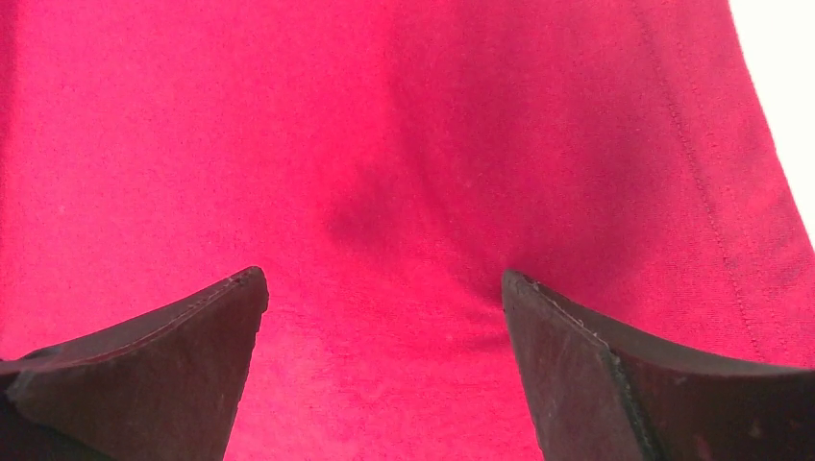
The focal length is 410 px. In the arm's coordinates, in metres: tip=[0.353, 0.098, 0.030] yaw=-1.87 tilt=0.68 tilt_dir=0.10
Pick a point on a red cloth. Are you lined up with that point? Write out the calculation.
Red cloth: at (391, 148)
Where the gripper would land, going straight down: (401, 263)
Gap right in the image ≈ -0.002 m
Gap up in the image ≈ 0.045 m
Image right, in the arm's axes = (cos(yaw), sin(yaw)) = (cos(-1.87), sin(-1.87)) = (-0.295, -0.956)
Image up, in the arm's axes = (-sin(yaw), cos(yaw)) = (0.956, -0.295)
Move = gap right * image right + gap up * image up = -0.002 * (-0.295, -0.956) + 0.045 * (0.956, -0.295) = (0.044, -0.011) m
New position = tip + move = (0.353, 0.098) + (0.044, -0.011) = (0.397, 0.087) m
Distance to move = sqrt(0.044^2 + (-0.011)^2) = 0.045 m
Lined up (within 0.02 m)? 0.045 >= 0.02, so no
